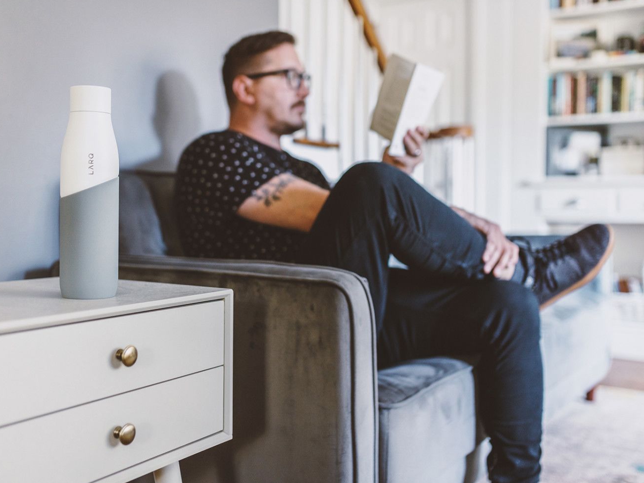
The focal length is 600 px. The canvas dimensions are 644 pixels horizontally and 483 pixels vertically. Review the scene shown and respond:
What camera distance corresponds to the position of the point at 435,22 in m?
3.44

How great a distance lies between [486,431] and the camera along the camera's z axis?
3.63ft

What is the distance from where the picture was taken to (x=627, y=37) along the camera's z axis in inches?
117

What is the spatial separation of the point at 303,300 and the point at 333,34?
246 centimetres

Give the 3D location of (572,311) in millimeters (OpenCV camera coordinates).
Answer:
(684, 192, 1665)

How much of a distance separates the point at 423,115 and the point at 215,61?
625mm

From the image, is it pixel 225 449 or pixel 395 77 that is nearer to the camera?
pixel 225 449

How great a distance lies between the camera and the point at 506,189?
10.5 feet

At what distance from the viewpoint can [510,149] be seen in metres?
3.22

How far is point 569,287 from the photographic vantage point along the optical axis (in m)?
1.40

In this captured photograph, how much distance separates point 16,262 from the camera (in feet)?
3.75

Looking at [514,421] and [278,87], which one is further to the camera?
[278,87]

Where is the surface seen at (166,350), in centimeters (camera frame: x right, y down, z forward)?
(-20, 14, 75)

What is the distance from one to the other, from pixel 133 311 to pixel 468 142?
2563mm

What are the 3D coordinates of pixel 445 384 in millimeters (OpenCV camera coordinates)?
(208, 240, 1019)

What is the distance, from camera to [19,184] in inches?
44.7

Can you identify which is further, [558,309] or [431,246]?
[558,309]

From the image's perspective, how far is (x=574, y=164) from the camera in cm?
311

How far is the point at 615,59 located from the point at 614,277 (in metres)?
1.07

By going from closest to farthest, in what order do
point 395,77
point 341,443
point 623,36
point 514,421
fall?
point 341,443, point 514,421, point 395,77, point 623,36

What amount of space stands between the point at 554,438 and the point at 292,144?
139 centimetres

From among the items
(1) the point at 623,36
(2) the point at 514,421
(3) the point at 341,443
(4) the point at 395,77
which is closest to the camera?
(3) the point at 341,443

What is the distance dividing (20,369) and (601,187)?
283cm
